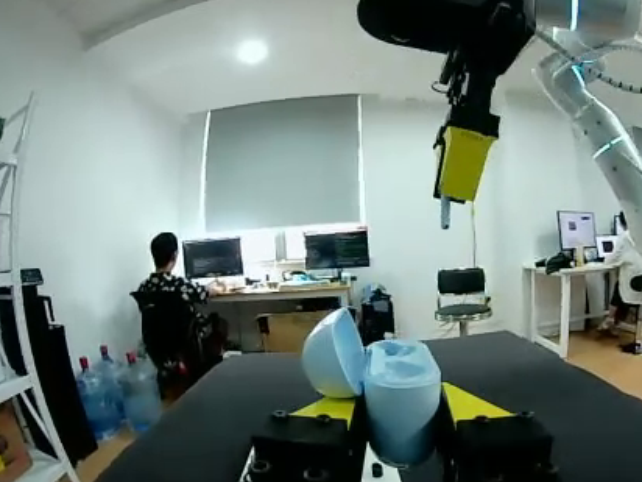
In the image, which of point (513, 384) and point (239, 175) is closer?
point (513, 384)

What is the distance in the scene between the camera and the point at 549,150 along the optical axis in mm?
2571

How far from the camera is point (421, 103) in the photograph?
2.913 meters

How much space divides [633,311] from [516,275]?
1.234 m

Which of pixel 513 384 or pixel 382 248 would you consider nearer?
pixel 513 384

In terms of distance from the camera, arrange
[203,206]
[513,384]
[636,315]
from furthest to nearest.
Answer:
[203,206] → [636,315] → [513,384]

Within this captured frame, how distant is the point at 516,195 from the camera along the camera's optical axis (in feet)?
8.528

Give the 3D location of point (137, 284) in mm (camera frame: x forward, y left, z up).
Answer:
(2388, 1531, -317)

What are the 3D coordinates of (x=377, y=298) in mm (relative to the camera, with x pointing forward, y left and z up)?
(2595, -453, -465)

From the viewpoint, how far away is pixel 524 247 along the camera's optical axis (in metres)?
2.560

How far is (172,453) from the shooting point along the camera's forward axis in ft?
1.030

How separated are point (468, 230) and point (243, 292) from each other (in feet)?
6.612

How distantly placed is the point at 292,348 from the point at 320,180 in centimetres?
181.2

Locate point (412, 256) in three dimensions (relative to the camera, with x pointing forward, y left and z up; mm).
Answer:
(2830, -805, -137)

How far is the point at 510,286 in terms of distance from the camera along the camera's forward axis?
102.66 inches

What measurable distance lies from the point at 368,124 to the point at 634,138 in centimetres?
337.3

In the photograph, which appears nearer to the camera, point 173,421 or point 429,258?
point 173,421

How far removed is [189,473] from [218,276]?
2592mm

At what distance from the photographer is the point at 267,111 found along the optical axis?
10.095 feet

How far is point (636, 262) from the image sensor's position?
1574 millimetres

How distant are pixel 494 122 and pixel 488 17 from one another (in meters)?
0.071

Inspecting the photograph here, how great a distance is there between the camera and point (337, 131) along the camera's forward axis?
2.981 metres

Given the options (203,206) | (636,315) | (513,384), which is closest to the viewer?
(513,384)
